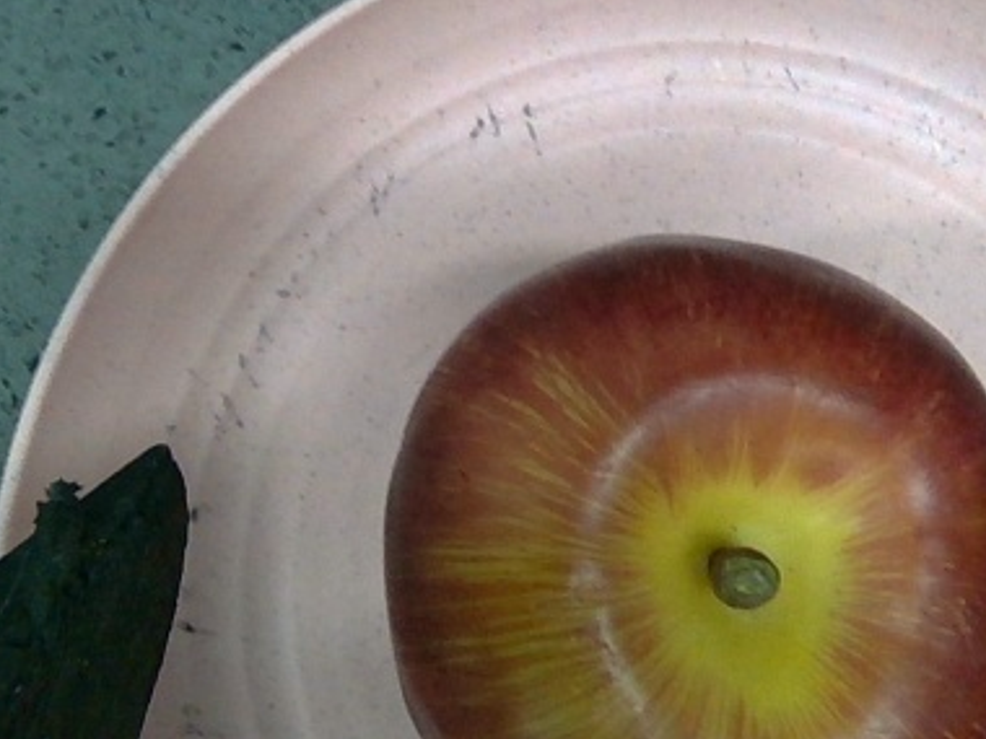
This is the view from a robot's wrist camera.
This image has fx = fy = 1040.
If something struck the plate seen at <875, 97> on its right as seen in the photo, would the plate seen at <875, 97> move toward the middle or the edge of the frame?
The middle
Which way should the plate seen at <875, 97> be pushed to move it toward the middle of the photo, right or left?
Left
